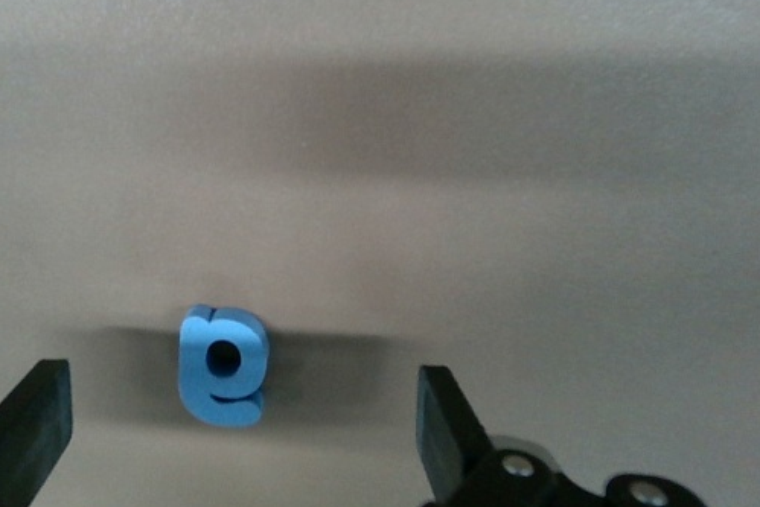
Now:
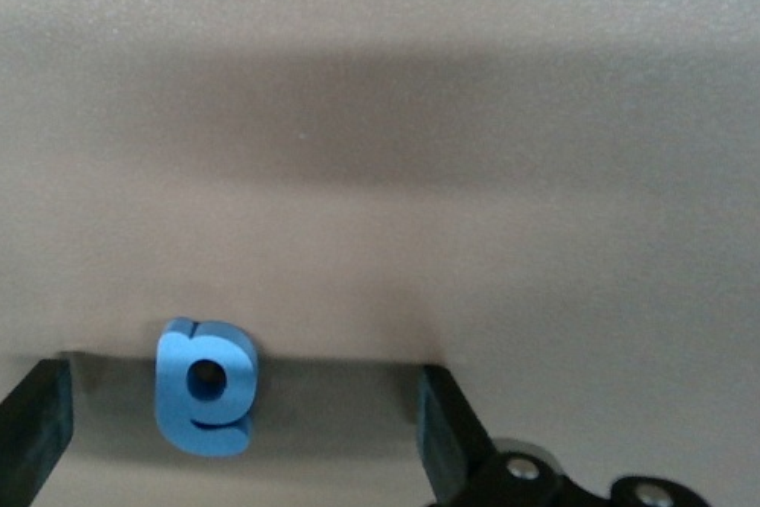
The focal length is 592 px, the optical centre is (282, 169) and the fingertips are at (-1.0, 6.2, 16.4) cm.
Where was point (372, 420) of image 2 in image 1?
[376, 391]
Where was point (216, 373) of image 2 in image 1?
[232, 351]
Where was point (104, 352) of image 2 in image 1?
[136, 332]
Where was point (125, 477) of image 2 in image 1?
[155, 443]
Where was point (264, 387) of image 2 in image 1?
[274, 364]
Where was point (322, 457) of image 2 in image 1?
[329, 426]
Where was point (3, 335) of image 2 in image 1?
[46, 321]
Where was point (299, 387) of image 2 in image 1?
[308, 363]
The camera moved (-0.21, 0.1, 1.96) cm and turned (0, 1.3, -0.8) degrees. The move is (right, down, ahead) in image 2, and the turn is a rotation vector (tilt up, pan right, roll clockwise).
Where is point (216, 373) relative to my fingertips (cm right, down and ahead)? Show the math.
Match in image 1: (232, 351)
Lens distortion: small
Without the rotation = (232, 351) rotated by (0, -1.3, 0.8) degrees = (216, 351)
Shift in y = 351 − 373 = -22 px
Pixels from centre = 351 − 169 = 182 px
Depth = (focal length × move down − pixels from centre × move ahead) ÷ shift = (592 × 0.1 − 182 × 1.96) ÷ (-22) = (59.2 − 356.72) ÷ (-22) = -297.52 ÷ (-22) = 13.5 cm
Right of the camera = (x − centre x) × depth ÷ focal length = (216 − 282) × 13.5 ÷ 592 = -1.5 cm
Down from the camera = (y − centre y) × depth ÷ focal length = (373 − 169) × 13.5 ÷ 592 = 4.7 cm
From the fingertips = (right, down, depth) − fingertips = (-1.5, 4.7, 13.5) − (-1.0, 6.2, 16.4) = (-0.5, -1.5, -2.9) cm
Is that point where the fingertips would close? no
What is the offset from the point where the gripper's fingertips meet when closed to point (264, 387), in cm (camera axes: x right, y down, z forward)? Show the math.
Match in image 1: (274, 364)
Lens distortion: small
Without the rotation = (274, 364) rotated by (0, -1.3, 0.8) degrees = (258, 364)
Shift in y = 364 − 387 = -23 px
Pixels from centre = 364 − 169 = 195 px
Depth = (focal length × move down − pixels from centre × move ahead) ÷ shift = (592 × 0.1 − 195 × 1.96) ÷ (-23) = (59.2 − 382.2) ÷ (-23) = -323 ÷ (-23) = 14.0 cm
Right of the camera = (x − centre x) × depth ÷ focal length = (264 − 282) × 14.0 ÷ 592 = -0.4 cm
Down from the camera = (y − centre y) × depth ÷ focal length = (387 − 169) × 14.0 ÷ 592 = 5.2 cm
From the fingertips = (right, down, depth) − fingertips = (-0.4, 5.2, 14.0) − (-1.0, 6.2, 16.4) = (0.6, -1.0, -2.4) cm
Is that point where the fingertips would close? maybe
